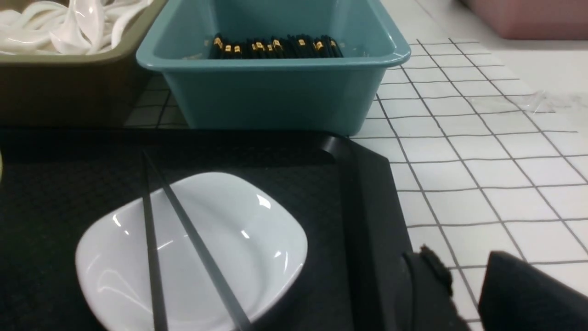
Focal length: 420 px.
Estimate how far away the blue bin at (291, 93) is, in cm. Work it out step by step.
Real size ≈ 19.7 cm
Edges: (144, 67), (388, 67)
Apparent size = 388 - 144 = 244 px
Distance from the camera = focal length × real size / apparent size = 420 × 19.7 / 244 = 33.9 cm
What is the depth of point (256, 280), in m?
0.25
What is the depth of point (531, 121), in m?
0.43
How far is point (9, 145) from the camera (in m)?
0.39
